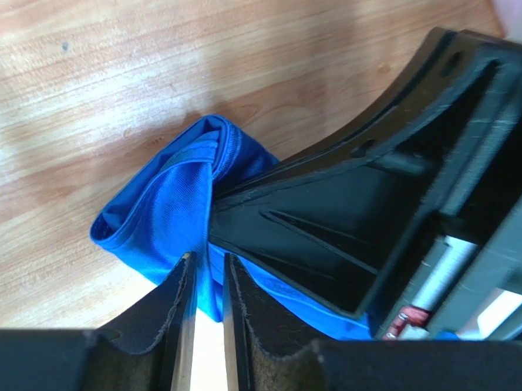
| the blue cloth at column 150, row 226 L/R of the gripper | left |
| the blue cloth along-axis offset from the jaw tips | 1.3 cm |
